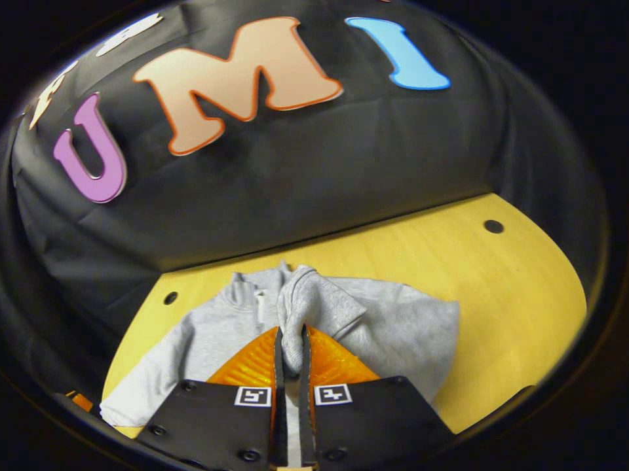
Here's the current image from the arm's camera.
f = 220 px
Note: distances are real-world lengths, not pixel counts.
What's the as-the-crow-flies distance from the point at 386,116 to the point at 242,382? Roughly is fine. ~37 centimetres
how far apart the point at 355,120 and the point at 440,186
Roughly is fine. Around 23 centimetres.
distance from the point at 231,375 to the point at 405,135? Roughly is fine. Estimated: 39 centimetres.
How far away from the viewer does the point at 231,375 sit? Roughly is fine. Roughly 7 centimetres from the viewpoint.
Next: the point at 429,229 or the point at 386,116, which is closer to the camera? Going with the point at 386,116.
Please tell me the depth of the point at 405,135 as seen from the camera. Roughly is fine. It's roughly 29 centimetres from the lens.
Tell me the distance from the viewpoint to the point at 242,382. Roughly is fine. The camera is 6 centimetres from the point at 242,382.
